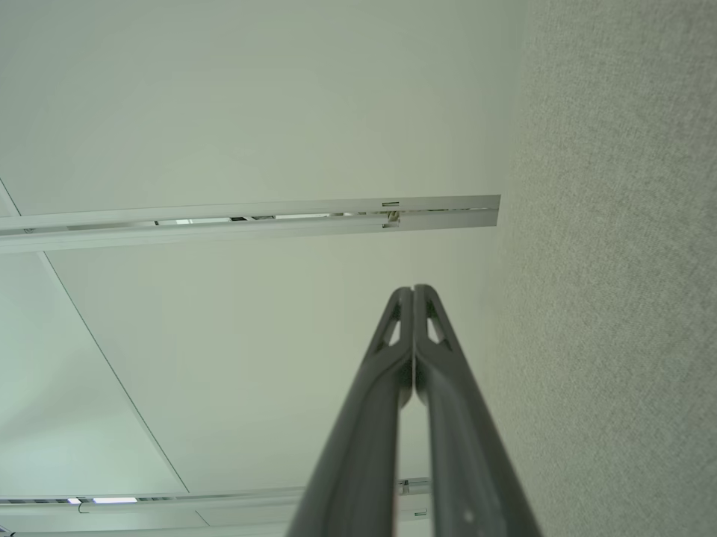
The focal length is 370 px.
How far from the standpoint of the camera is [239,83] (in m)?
0.671

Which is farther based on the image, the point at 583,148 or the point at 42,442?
the point at 42,442

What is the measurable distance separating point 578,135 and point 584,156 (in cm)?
1.8

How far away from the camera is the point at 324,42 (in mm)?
623

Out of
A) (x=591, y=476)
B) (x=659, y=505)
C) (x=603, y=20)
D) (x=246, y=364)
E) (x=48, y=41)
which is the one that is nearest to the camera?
(x=659, y=505)

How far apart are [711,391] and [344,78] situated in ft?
2.189

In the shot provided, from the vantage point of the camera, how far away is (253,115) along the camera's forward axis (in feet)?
2.290

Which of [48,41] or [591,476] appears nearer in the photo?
[591,476]

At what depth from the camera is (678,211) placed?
0.142 metres

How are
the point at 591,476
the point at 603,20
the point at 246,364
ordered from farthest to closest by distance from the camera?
the point at 246,364
the point at 591,476
the point at 603,20

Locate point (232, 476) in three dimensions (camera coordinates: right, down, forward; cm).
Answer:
(-43.1, 72.3, 132.2)

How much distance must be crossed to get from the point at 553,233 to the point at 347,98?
1.717 feet

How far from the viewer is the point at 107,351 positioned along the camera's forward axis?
1.023 meters

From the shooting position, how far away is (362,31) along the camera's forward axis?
2.003 feet

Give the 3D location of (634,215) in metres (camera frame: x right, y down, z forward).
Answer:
(0.139, -0.027, 0.170)

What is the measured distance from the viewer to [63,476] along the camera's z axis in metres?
1.340

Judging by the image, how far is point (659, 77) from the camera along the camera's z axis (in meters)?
0.150

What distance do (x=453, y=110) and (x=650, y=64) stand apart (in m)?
0.545

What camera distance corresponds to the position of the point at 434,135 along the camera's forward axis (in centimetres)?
68.8

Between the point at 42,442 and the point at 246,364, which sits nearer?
the point at 246,364

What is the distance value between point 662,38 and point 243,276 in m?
0.853

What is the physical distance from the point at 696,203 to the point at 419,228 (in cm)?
66.8

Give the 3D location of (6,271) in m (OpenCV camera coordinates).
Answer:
(-0.795, 0.008, 0.895)
